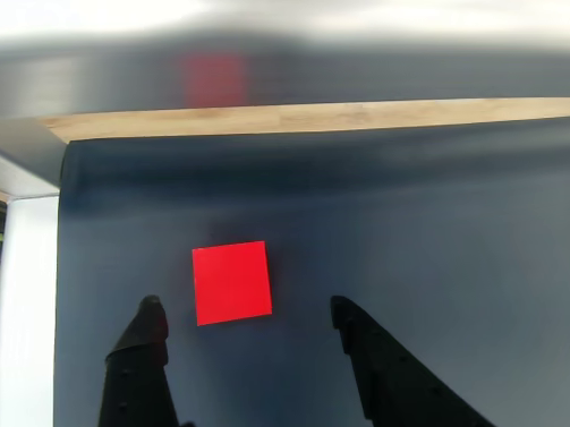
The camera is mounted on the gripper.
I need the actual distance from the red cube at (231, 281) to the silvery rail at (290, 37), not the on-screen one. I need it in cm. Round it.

Roughly 9 centimetres

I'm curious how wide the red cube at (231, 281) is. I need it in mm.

Roughly 30 millimetres

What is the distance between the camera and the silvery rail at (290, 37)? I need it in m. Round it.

Roughly 0.07 metres

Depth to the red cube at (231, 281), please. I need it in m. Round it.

Roughly 0.11 metres

